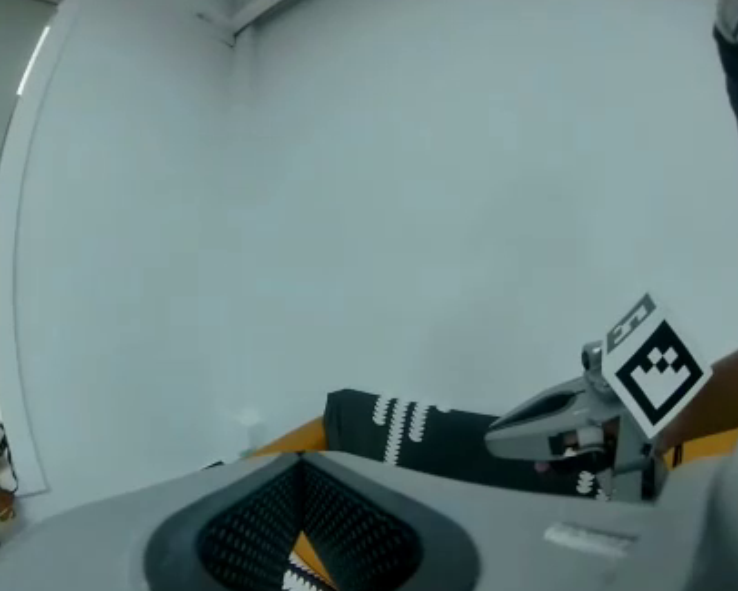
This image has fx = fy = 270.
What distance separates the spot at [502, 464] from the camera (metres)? 0.702 metres
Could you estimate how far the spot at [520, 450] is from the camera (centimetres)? 23.0 centimetres
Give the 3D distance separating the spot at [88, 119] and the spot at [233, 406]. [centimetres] 146.9 centimetres
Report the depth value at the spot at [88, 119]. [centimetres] 61.1 centimetres
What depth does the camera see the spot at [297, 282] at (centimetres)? 110.6 centimetres
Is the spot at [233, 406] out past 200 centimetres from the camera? No
